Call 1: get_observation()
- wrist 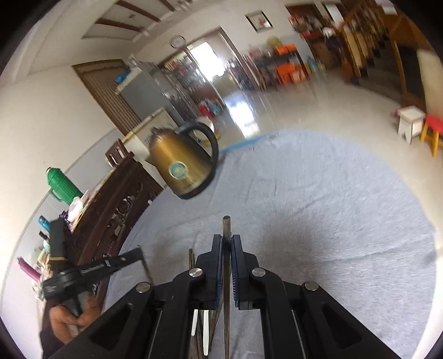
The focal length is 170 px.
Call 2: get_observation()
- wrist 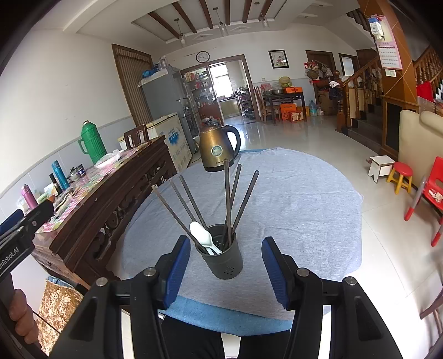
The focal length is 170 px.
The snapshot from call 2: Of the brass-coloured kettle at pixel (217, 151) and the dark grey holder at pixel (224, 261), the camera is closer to the dark grey holder.
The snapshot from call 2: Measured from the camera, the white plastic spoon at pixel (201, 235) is 0.32 m away.
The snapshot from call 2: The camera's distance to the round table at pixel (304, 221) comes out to 0.42 m.
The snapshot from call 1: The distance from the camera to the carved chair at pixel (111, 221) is 0.59 m.
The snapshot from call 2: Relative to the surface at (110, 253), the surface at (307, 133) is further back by 2.27 m.
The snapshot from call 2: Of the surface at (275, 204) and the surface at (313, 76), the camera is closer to the surface at (275, 204).
